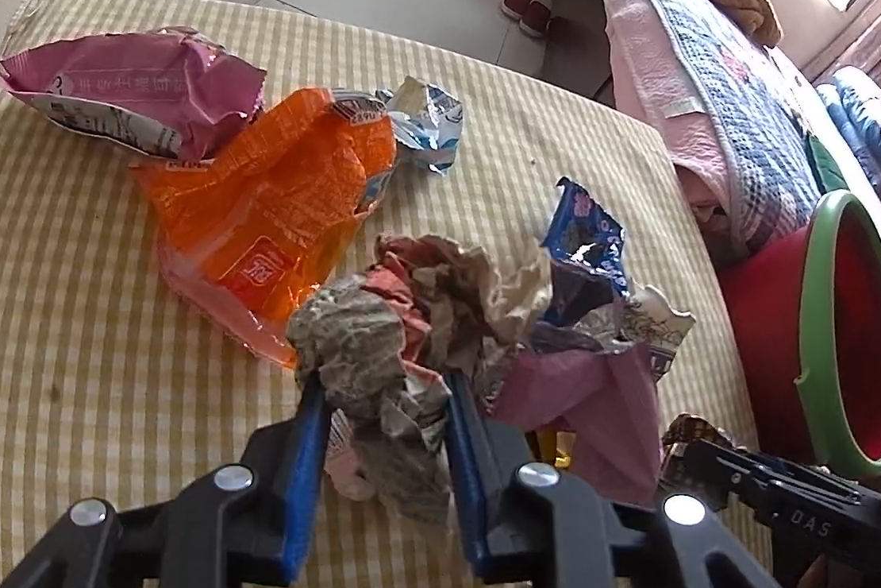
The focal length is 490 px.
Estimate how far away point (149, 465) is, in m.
0.16
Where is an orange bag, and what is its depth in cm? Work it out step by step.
Pixel: (256, 224)
Opposite edges: (192, 302), (306, 89)
Size in the image = √((306 − 192)² + (302 − 89)²) = 242 px
True size ≈ 9.9 cm
Depth = focal length × true size ÷ size in the image = 490 × 9.9 ÷ 242 = 20.0 cm
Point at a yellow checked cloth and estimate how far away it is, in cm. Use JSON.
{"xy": [40, 371], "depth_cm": 15.7}
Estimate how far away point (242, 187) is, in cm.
19.4
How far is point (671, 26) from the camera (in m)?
0.61
